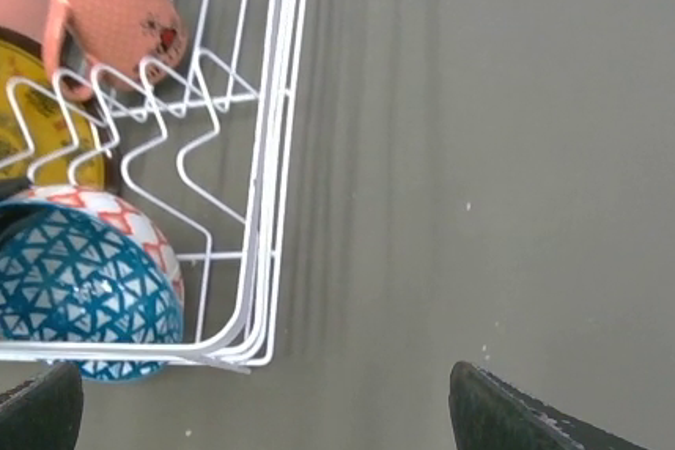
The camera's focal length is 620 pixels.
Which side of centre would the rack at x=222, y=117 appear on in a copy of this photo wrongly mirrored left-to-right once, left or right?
right

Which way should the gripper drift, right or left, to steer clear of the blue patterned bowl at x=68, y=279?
right

